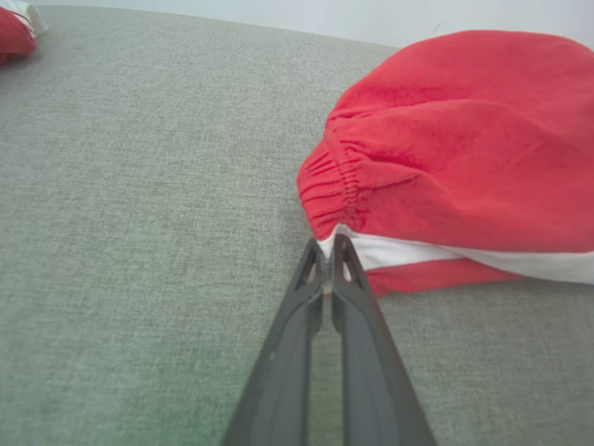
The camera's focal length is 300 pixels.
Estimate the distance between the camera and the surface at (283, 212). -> About 144 millimeters
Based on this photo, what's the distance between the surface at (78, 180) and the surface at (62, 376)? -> About 87 millimeters
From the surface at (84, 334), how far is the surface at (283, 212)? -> About 89 millimeters
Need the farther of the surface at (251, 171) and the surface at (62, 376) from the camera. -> The surface at (251, 171)
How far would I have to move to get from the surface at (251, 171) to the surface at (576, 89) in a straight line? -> About 187 millimeters
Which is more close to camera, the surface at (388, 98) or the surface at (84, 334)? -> The surface at (84, 334)
